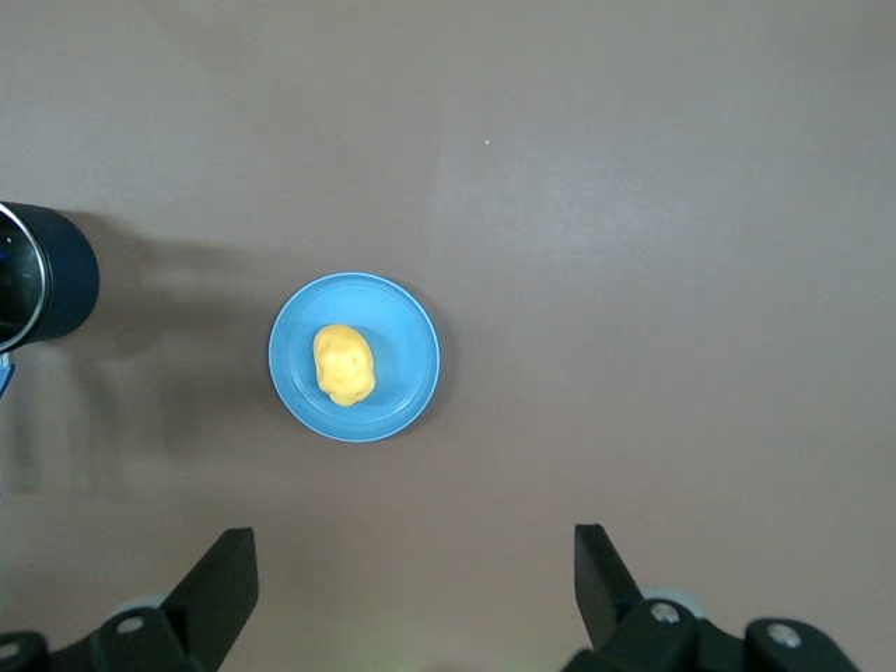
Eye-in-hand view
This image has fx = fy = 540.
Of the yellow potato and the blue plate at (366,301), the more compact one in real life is the yellow potato.
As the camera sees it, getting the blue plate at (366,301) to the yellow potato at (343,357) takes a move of 0.7 in left, 2.5 in down and 1.4 in back.
